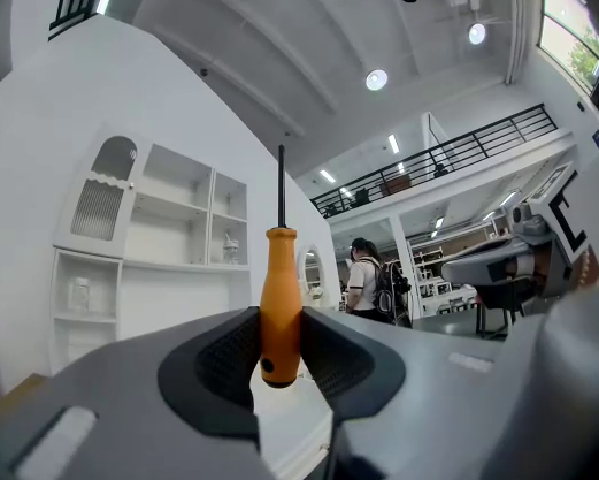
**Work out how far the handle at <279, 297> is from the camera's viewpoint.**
0.3 ft.

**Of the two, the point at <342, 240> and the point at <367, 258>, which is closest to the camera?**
The point at <367, 258>.

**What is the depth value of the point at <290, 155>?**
18.1 ft.

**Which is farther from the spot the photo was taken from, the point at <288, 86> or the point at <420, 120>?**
The point at <420, 120>.

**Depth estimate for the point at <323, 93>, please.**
12.4 ft.

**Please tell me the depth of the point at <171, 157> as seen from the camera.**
2.5 ft.

